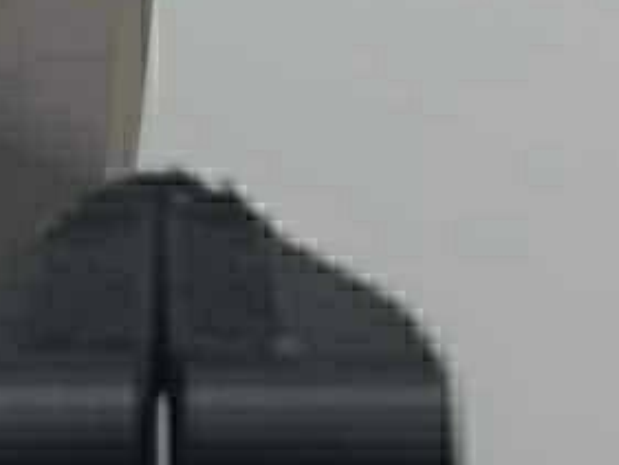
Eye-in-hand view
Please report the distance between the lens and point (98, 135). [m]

1.945 m

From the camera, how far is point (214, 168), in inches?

58.3 in

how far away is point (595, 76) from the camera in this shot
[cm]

120.6 cm

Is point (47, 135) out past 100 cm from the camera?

Yes

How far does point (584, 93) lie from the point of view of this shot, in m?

1.218 m

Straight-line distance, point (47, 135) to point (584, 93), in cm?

99.8 cm

